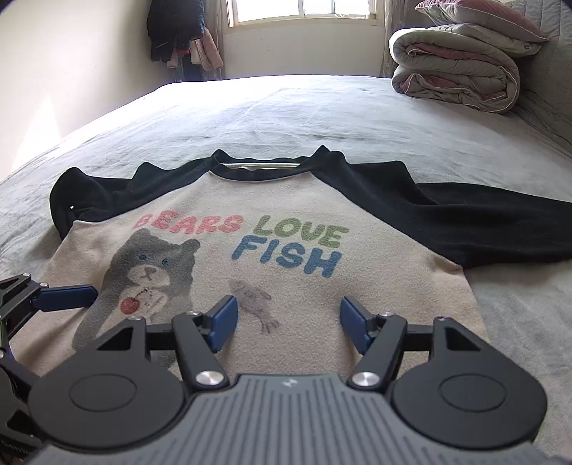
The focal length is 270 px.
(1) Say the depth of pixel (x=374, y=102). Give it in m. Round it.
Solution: About 0.64 m.
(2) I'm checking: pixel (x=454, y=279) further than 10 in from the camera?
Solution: Nope.
